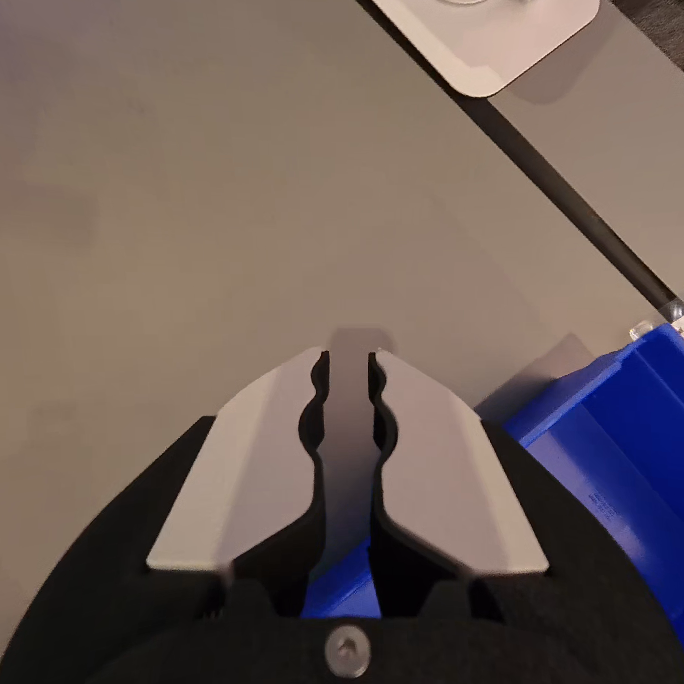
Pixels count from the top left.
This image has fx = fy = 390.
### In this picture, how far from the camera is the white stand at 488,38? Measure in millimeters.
The depth is 366mm.

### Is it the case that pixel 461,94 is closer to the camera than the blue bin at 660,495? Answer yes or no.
no

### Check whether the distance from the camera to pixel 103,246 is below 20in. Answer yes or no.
yes

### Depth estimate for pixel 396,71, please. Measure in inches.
14.3in.

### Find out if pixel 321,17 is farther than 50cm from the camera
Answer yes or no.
no

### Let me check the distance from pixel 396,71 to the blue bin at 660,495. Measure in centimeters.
It comes to 40.9cm.

